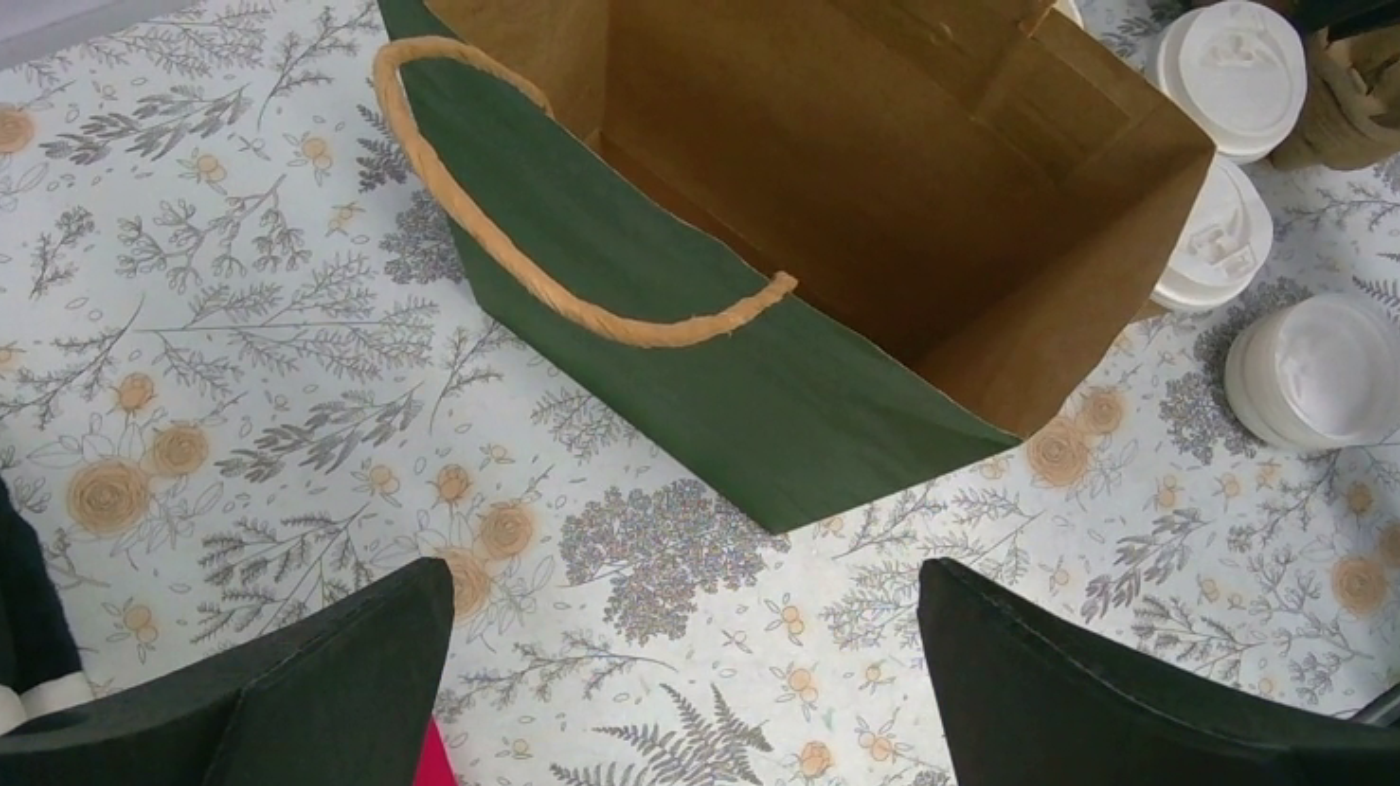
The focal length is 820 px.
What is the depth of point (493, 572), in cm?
44.2
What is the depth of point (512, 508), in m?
0.448
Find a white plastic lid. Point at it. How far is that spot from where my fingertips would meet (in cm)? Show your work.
Where the fingertips would meet: at (689, 566), depth ≈ 14.9 cm
White plastic lid: at (1224, 245), depth ≈ 42.2 cm
Forward = object depth - fingertip depth = 42.2 - 14.9 = 27.3 cm
Right of the fingertips ≈ 27.6 cm
Down from the fingertips ≈ -13.3 cm
Total distance = √(forward² + right² + down²) = √(27.3² + 27.6² + (-13.3)²) = 41.0 cm
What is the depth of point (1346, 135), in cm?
49.8
